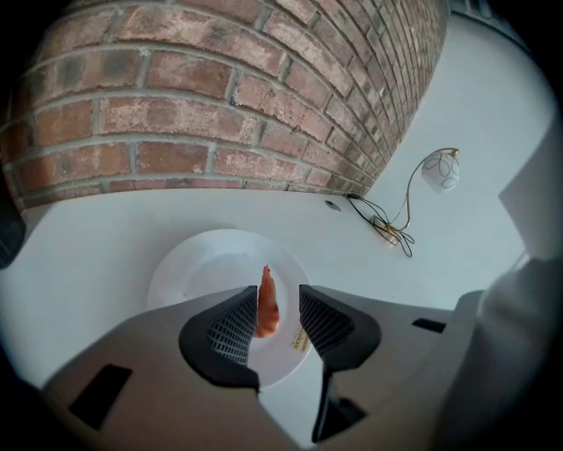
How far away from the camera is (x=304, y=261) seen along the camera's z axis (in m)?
0.185

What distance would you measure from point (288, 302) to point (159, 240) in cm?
15.6

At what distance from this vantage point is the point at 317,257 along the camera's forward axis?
20.1 cm

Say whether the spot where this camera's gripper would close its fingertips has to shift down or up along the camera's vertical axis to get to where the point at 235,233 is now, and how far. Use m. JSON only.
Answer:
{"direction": "up", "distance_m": 0.040}

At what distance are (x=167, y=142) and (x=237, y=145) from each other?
0.107 m

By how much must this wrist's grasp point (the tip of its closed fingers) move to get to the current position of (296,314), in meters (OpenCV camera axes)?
(0.008, 0.036, 0.004)

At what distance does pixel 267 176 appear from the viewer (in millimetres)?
280

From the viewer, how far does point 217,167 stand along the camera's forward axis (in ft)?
0.673

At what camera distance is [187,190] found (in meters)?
0.194

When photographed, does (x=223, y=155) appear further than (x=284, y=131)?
No

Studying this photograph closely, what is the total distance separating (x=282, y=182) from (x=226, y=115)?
19.3 centimetres

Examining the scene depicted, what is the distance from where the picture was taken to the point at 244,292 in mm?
87

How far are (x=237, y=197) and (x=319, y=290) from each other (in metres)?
0.206

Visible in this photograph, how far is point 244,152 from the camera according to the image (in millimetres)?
213

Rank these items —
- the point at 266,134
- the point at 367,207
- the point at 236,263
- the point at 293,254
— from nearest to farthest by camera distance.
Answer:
1. the point at 236,263
2. the point at 293,254
3. the point at 266,134
4. the point at 367,207

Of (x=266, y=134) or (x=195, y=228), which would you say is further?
(x=266, y=134)

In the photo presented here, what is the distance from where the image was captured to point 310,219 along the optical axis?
0.926 ft

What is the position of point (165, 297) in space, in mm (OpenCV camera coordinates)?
(-94, 61, 80)

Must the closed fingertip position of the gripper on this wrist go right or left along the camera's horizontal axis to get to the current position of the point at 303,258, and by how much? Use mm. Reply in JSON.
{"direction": "right", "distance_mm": 24}

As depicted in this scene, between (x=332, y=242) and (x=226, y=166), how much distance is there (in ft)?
0.794

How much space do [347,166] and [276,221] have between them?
1.225 ft

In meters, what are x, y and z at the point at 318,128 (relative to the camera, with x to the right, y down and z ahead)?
(0.082, -0.210, 0.253)

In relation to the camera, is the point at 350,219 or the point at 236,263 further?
the point at 350,219

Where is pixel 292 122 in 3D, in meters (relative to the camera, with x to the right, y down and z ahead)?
(0.022, -0.190, 0.217)

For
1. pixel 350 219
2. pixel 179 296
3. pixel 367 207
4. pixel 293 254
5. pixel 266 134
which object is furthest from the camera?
pixel 367 207

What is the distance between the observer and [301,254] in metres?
0.194

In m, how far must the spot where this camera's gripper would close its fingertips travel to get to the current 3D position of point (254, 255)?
0.062
